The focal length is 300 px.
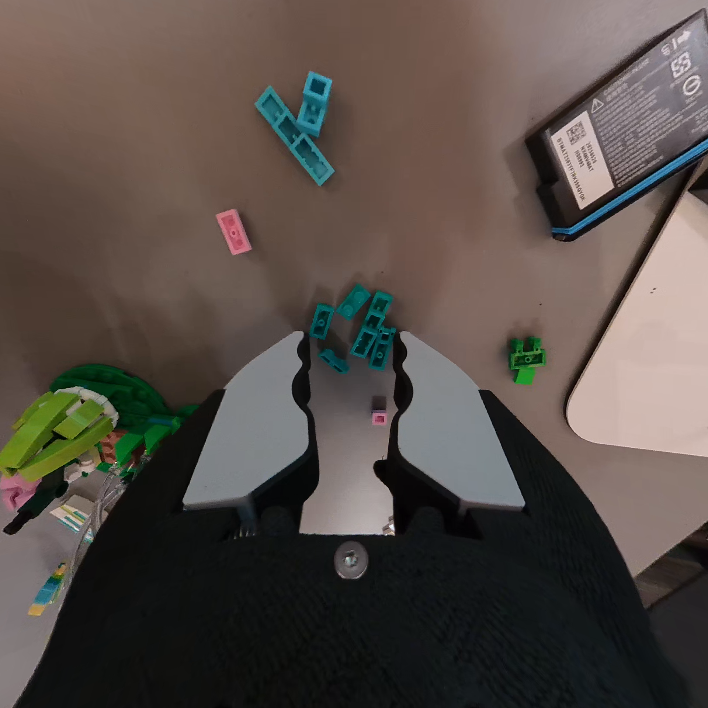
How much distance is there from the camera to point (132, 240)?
12.8 centimetres

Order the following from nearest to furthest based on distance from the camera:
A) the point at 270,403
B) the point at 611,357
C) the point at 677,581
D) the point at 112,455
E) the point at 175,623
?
the point at 175,623
the point at 270,403
the point at 611,357
the point at 112,455
the point at 677,581

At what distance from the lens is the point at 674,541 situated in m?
0.209

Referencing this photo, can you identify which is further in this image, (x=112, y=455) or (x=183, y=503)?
(x=112, y=455)

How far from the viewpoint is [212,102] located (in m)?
0.106

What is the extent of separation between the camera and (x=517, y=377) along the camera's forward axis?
0.148 meters

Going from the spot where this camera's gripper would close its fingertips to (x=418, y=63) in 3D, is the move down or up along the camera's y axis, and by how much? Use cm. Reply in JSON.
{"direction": "up", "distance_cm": 9.1}

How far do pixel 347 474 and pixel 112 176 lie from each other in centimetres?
18.6

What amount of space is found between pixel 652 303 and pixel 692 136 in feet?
0.207

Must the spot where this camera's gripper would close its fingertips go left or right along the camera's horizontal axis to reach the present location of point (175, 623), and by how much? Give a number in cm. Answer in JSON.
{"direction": "left", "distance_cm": 2.5}

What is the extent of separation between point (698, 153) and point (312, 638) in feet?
0.565

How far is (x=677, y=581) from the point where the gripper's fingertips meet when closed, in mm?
394

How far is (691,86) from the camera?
3.70 inches

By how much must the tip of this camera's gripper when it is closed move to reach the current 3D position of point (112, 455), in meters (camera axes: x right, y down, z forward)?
(-0.133, 0.064, 0.020)

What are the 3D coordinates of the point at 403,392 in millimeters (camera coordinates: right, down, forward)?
(17, 13, 101)

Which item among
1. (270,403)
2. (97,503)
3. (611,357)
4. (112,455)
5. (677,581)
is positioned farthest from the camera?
(677,581)

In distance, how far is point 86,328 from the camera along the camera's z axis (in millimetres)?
146

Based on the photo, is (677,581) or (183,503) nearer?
(183,503)

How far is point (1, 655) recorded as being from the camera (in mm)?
309

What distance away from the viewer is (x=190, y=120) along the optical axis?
10.9 cm

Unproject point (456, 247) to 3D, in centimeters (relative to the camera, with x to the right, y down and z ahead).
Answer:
(4.4, -4.6, 12.7)

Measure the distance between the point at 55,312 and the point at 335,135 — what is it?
6.04 inches

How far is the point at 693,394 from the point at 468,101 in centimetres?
18.0

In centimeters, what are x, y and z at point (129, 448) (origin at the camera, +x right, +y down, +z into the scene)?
(-10.4, 4.4, 13.7)

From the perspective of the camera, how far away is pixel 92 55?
10.1 centimetres

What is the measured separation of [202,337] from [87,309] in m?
0.054

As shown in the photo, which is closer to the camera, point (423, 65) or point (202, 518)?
point (202, 518)
